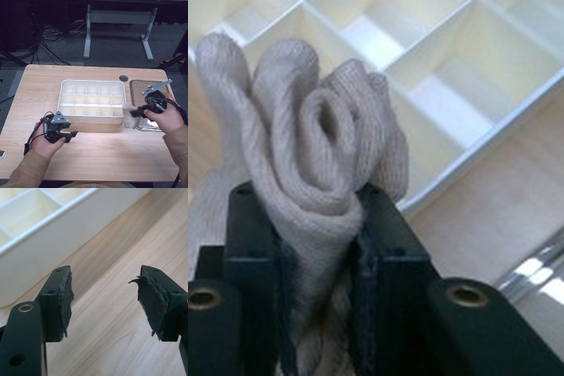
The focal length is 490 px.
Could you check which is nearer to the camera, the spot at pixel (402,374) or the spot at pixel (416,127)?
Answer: spot at pixel (402,374)
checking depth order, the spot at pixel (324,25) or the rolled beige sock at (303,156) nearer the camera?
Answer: rolled beige sock at (303,156)
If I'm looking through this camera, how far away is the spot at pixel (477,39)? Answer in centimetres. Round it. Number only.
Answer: 27
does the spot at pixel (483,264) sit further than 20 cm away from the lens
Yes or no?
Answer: yes
